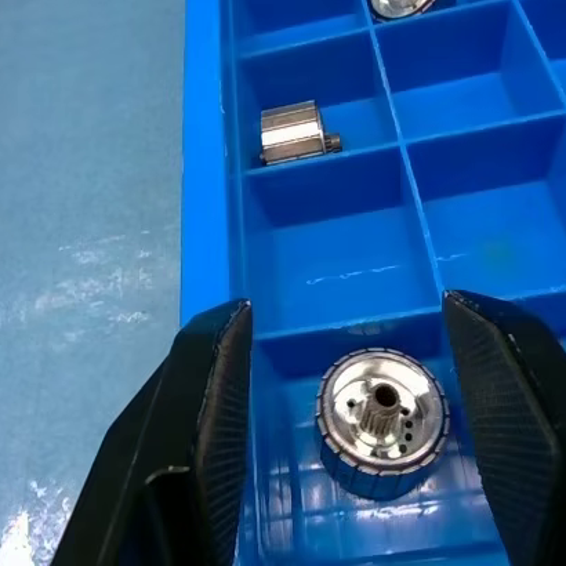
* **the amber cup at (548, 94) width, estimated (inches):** Not visible.
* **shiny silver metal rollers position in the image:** (383, 412)
